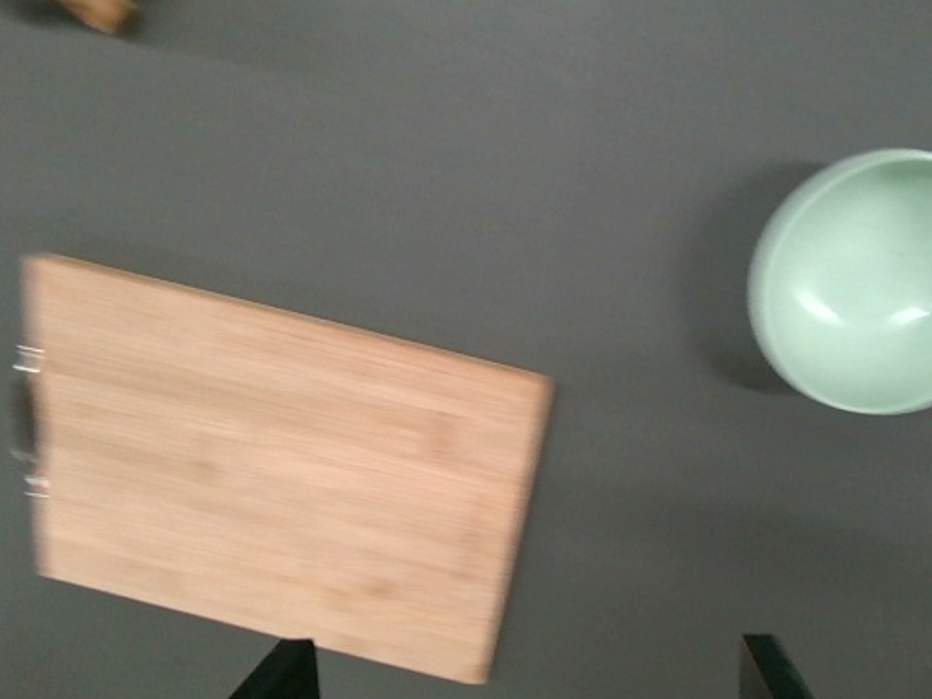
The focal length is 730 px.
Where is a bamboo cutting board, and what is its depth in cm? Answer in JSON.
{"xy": [262, 468], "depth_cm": 48.4}
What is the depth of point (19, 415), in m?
0.498
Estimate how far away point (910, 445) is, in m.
0.453
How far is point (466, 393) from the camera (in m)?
0.453
